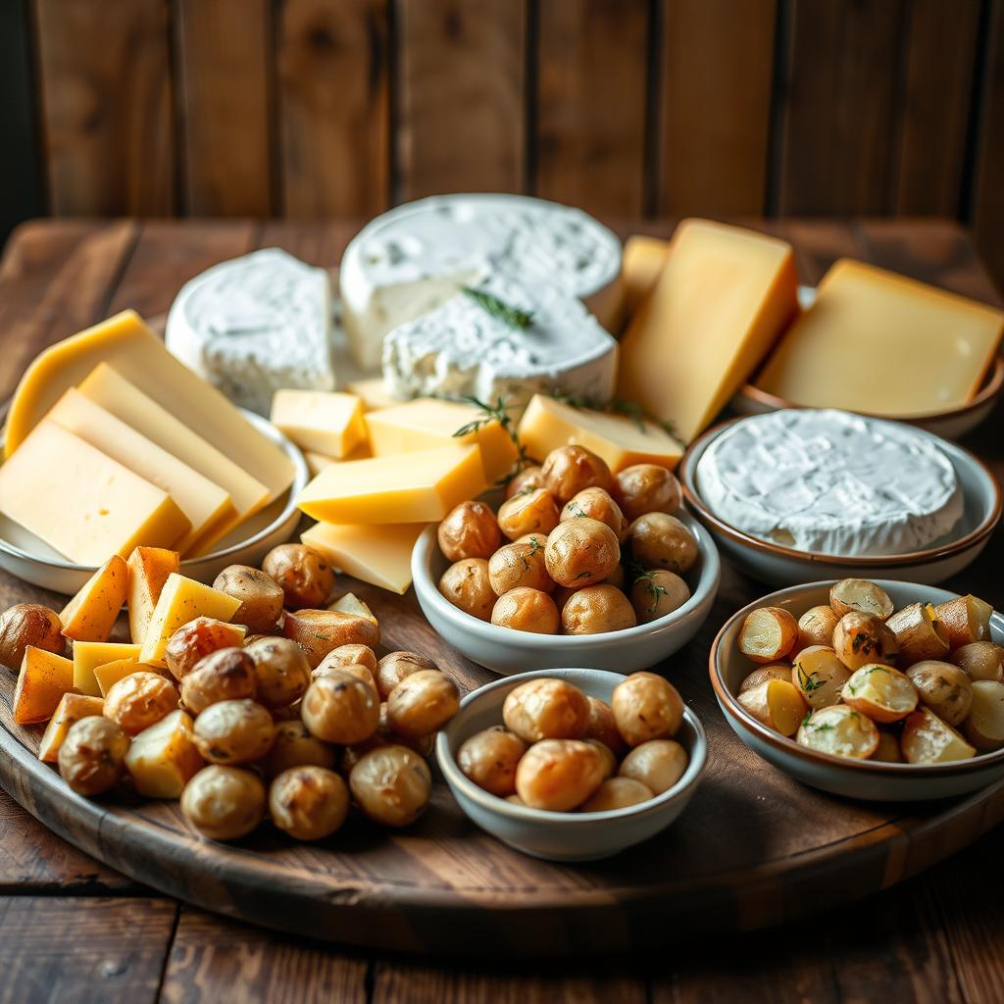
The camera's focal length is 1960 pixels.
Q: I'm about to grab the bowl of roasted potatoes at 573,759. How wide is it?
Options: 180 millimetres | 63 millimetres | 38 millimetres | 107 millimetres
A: 107 millimetres
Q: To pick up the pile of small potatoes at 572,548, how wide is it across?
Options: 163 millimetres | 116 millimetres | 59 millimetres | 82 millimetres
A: 116 millimetres
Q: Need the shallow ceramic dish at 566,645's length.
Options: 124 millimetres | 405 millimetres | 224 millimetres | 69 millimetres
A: 124 millimetres
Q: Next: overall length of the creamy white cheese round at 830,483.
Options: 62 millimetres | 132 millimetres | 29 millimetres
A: 132 millimetres
